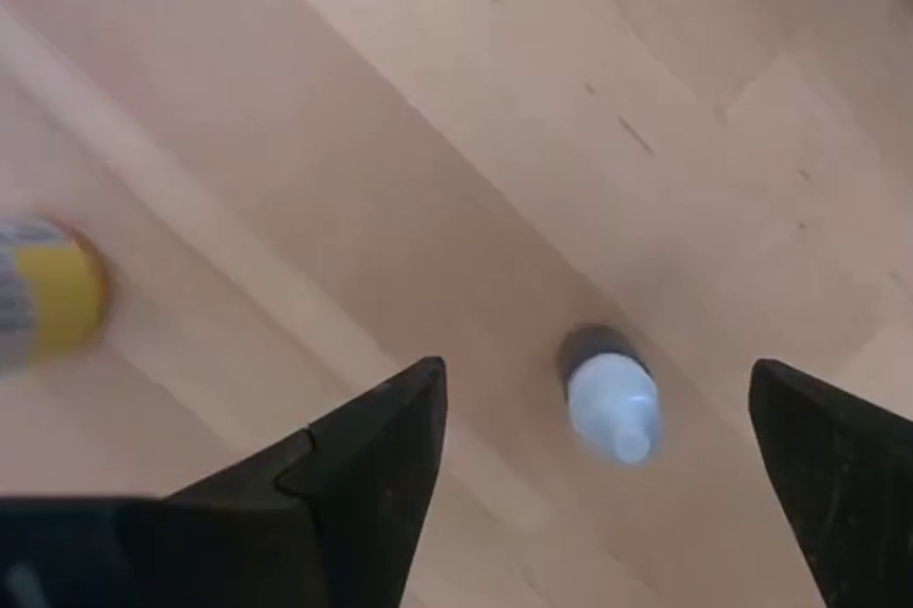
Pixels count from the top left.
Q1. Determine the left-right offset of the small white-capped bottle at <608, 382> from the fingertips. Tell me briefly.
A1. 0.2cm to the right.

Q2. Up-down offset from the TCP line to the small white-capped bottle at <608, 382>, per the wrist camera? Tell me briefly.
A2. Offset is 0.2cm up.

